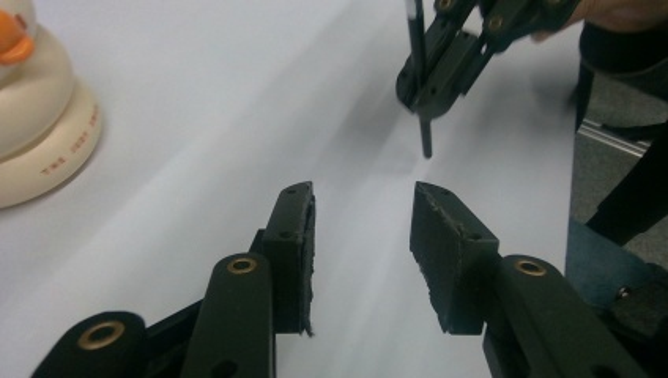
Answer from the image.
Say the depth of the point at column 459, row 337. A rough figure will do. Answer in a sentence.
The point at column 459, row 337 appears at a camera distance of 18 centimeters.
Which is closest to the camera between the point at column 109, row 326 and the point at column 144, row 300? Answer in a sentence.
Between the point at column 109, row 326 and the point at column 144, row 300, the one closer to the camera is the point at column 109, row 326.
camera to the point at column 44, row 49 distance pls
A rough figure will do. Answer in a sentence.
The estimated depth of the point at column 44, row 49 from the camera is 17 centimeters.
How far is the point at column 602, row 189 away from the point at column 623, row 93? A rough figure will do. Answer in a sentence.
distance from the point at column 602, row 189 to the point at column 623, row 93 is roughly 50 centimeters
